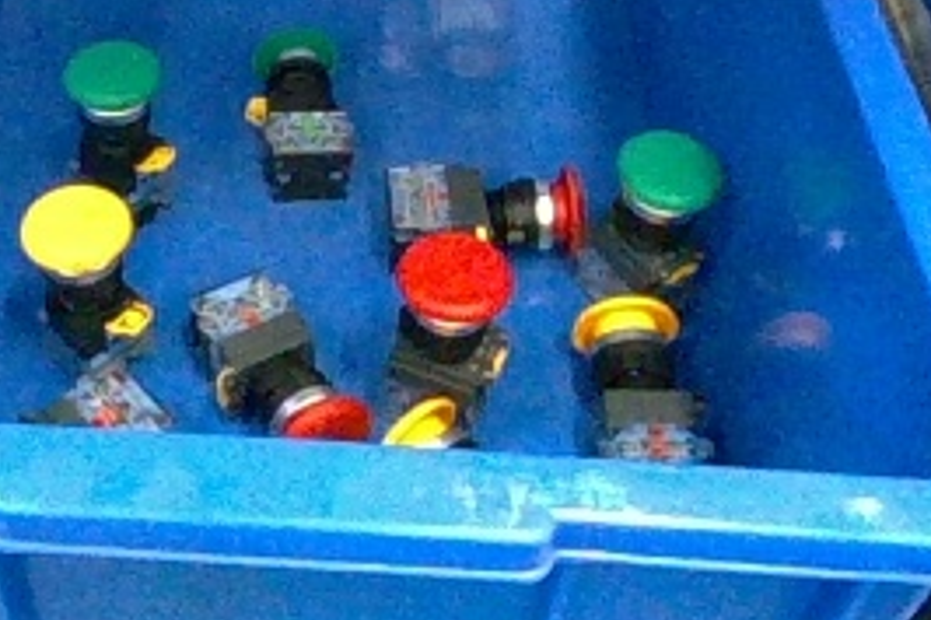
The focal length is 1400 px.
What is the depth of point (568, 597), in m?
0.342
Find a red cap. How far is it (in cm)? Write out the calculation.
Location: (453, 278)
Edges: (397, 278), (512, 278)
Apparent span = 512 - 397 = 115 px
Physical span ≈ 4.1 cm
Distance from the camera = focal length × physical span / apparent span = 1400 × 4.1 / 115 = 49.9 cm
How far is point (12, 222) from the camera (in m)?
0.590
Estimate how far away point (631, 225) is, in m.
0.531
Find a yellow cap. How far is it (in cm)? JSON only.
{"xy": [78, 229], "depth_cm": 52.0}
